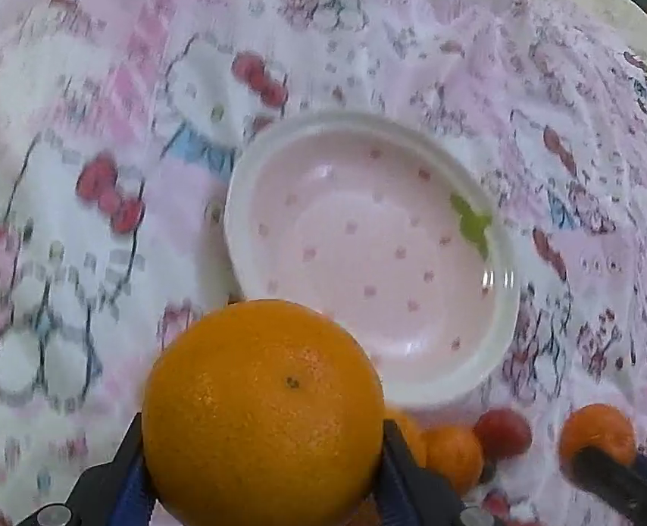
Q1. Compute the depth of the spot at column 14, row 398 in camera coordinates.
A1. Its depth is about 16.2 centimetres.

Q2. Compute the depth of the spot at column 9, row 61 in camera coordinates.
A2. Its depth is about 23.3 centimetres.

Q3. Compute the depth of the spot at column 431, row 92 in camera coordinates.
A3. Its depth is about 38.6 centimetres.

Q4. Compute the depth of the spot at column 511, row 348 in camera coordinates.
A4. Its depth is about 29.8 centimetres.

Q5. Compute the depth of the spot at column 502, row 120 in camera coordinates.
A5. Its depth is about 42.6 centimetres.

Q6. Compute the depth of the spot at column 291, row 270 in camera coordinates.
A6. Its depth is about 26.9 centimetres.

